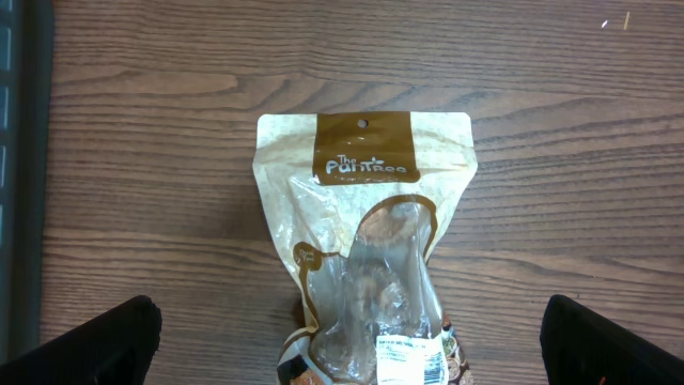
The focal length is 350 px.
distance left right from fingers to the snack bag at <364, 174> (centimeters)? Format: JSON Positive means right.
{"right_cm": 1.5}

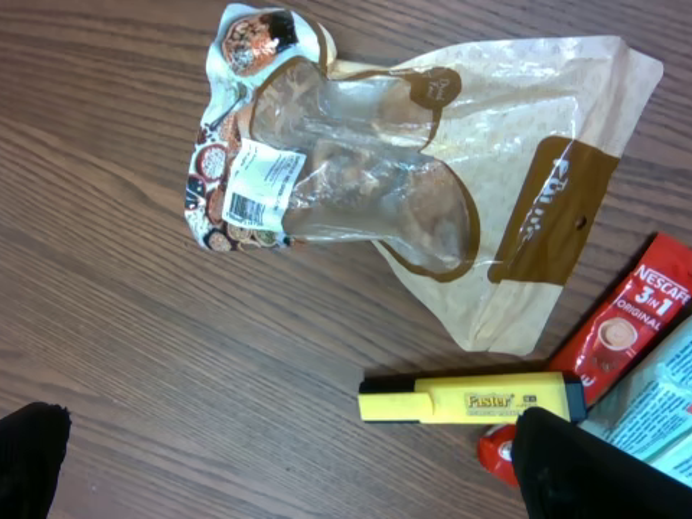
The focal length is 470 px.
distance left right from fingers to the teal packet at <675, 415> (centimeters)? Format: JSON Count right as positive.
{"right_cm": 18.3}

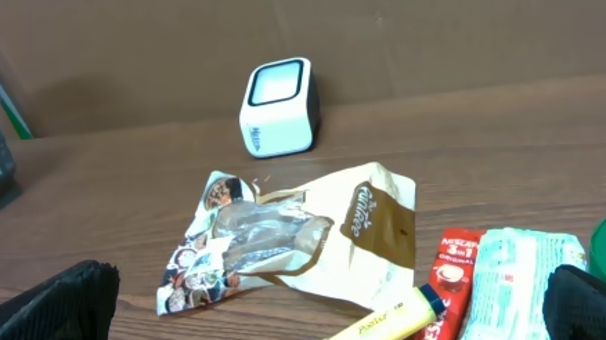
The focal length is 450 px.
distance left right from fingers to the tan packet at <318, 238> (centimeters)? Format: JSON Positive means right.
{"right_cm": -1.2}

